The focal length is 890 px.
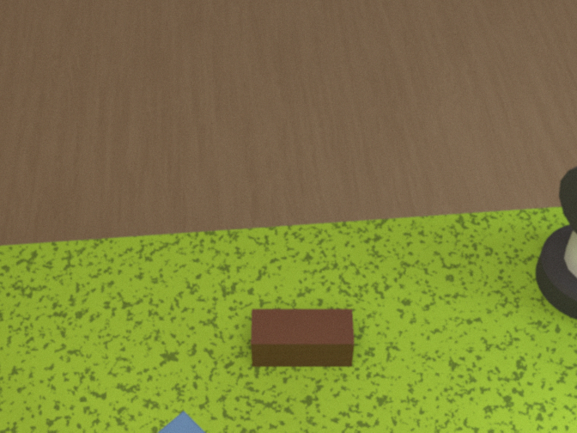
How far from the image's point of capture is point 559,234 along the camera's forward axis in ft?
2.85

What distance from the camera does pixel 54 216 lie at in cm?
190.8

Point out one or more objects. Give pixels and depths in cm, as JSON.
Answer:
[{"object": "block", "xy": [302, 337], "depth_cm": 78.9}]

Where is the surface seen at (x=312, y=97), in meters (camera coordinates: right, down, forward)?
(0.057, -0.288, 2.146)

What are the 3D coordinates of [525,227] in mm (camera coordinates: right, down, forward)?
(245, 11, 920)

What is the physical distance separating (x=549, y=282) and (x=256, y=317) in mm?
280

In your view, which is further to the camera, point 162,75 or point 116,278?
point 162,75

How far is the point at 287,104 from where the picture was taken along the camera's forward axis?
213.1 cm

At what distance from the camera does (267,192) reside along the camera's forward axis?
195.3 cm

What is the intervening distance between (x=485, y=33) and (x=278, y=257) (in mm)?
1581

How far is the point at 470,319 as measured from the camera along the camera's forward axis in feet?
2.78

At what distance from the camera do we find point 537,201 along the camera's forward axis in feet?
6.35

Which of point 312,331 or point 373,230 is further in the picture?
point 373,230

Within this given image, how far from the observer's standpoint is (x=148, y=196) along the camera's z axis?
1.95 m

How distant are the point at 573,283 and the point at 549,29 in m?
1.63

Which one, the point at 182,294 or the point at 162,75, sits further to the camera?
the point at 162,75

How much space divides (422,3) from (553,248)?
1641 millimetres

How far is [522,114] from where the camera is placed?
2.11m
